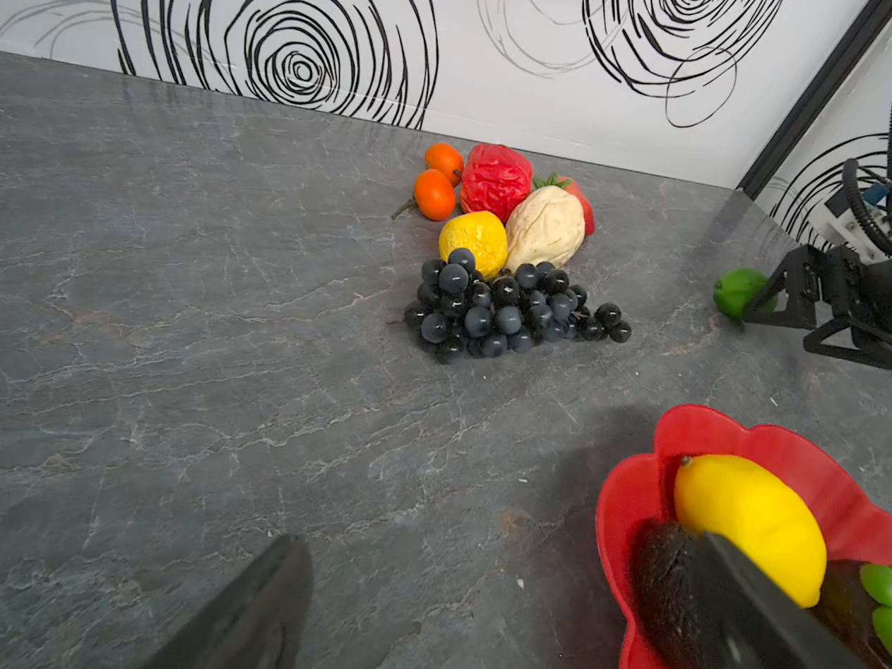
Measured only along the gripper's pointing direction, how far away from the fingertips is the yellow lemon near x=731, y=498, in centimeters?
11.4 centimeters more.
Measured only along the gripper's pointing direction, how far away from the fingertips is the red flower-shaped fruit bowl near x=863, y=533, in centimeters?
13.8 centimeters more.
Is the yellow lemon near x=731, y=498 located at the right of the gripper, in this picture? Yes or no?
yes
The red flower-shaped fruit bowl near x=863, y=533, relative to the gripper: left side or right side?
Right.
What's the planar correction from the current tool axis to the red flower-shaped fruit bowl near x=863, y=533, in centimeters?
It's 22.9 centimeters right and 18.2 centimeters down in the gripper's frame.
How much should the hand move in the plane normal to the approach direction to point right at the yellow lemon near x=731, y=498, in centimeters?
To line the gripper up with the yellow lemon near x=731, y=498 in its own frame, it should move 12.1 centimeters right and 12.3 centimeters down.
